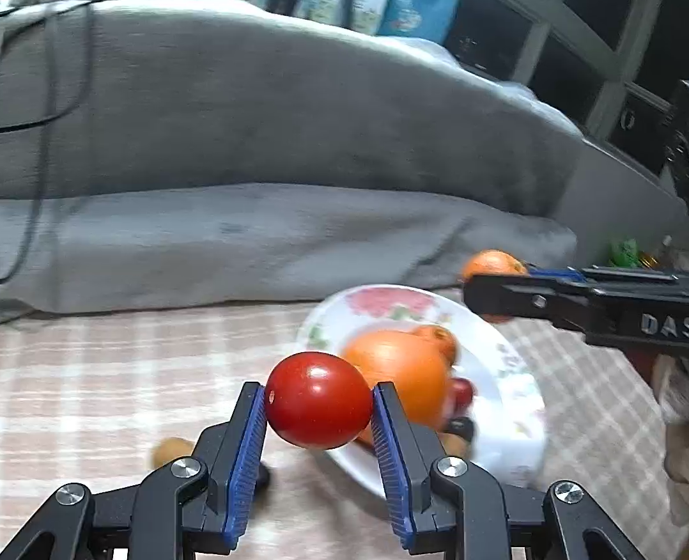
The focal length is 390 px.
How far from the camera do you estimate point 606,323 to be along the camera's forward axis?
0.359ft

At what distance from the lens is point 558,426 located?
0.284 m

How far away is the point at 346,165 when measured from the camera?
12.45 inches

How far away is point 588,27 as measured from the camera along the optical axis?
117.7 cm

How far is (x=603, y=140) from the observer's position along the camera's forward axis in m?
1.629

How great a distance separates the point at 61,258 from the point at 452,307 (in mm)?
288

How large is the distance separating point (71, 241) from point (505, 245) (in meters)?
0.398

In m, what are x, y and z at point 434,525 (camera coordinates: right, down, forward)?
(0.019, 0.048, 0.065)

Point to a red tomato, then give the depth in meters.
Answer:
(317,408), 0.104 meters

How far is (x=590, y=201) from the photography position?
52.2cm

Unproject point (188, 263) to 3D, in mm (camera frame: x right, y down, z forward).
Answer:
(-103, -12, 247)

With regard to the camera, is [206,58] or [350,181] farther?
[350,181]

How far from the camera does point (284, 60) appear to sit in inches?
9.31

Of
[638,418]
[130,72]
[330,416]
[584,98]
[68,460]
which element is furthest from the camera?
[584,98]

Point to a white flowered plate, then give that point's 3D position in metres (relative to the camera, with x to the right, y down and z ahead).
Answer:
(508, 373), at (0.126, 0.070, 0.278)

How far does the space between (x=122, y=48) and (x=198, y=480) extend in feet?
0.785

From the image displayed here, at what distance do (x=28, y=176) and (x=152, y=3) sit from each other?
0.143m

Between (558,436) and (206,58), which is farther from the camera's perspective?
(558,436)

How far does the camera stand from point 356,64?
26.0cm
